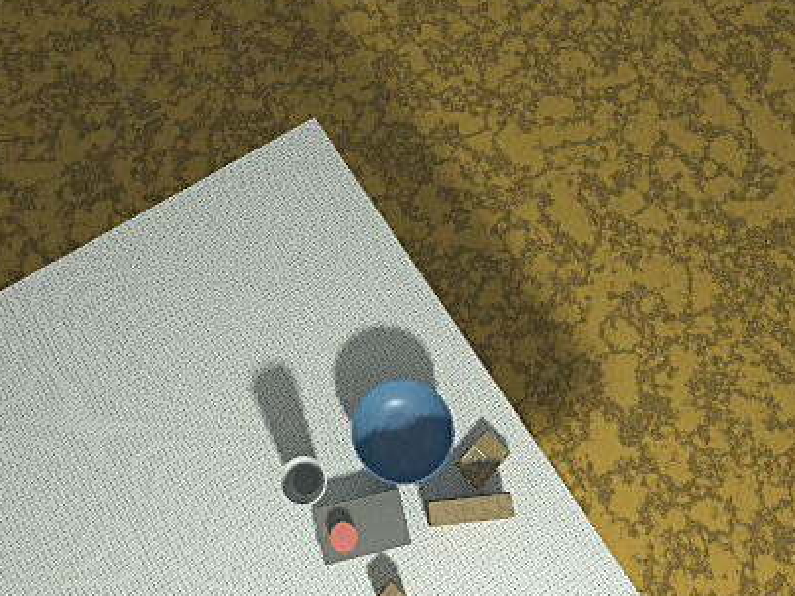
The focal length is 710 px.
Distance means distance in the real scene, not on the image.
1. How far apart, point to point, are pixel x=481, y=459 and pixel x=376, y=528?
0.189 m
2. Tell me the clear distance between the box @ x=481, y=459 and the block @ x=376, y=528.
0.093 m
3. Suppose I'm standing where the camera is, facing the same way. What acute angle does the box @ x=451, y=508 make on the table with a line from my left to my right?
7 deg
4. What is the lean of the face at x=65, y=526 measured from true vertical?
90 deg
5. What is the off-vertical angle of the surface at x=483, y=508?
89 deg
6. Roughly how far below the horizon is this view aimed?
76 deg
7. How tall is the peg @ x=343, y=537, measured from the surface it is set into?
0.015 m
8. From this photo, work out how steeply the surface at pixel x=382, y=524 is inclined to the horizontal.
0 deg
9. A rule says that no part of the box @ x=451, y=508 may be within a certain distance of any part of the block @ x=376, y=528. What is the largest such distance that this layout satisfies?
0.031 m
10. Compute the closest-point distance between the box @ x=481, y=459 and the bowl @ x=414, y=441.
0.032 m
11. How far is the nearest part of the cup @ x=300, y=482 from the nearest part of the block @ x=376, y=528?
0.015 m
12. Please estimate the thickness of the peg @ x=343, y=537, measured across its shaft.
0.040 m
